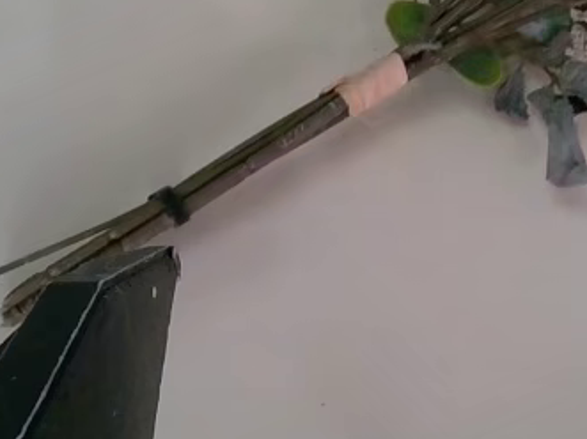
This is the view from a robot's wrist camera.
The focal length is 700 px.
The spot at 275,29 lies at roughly 26 cm from the camera.
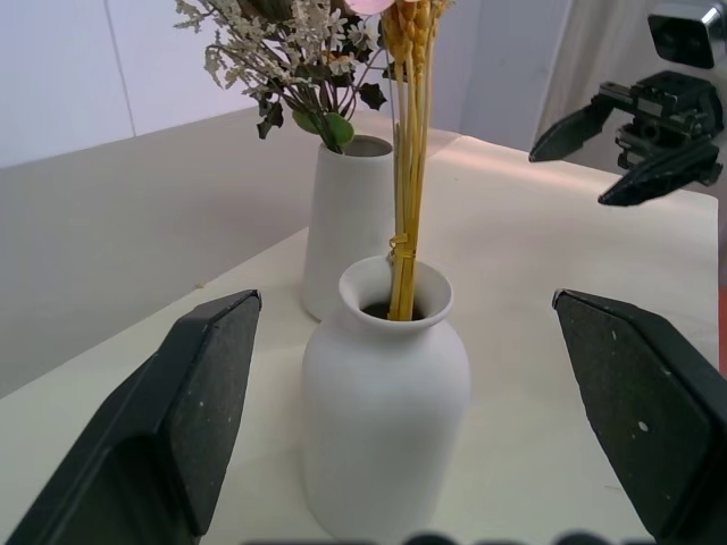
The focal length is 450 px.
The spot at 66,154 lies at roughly 59 cm from the camera.
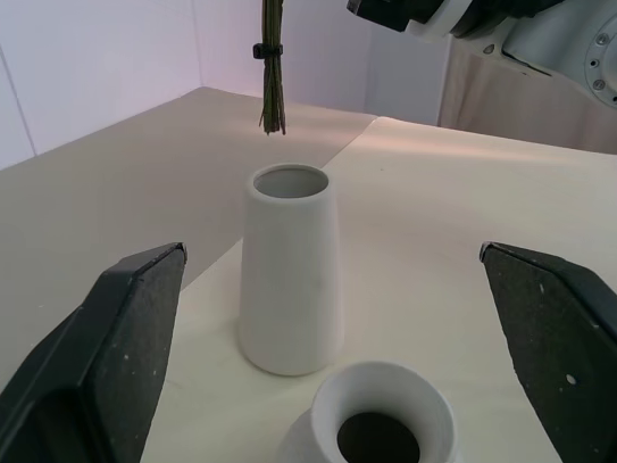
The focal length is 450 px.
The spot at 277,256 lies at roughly 27 cm from the camera.
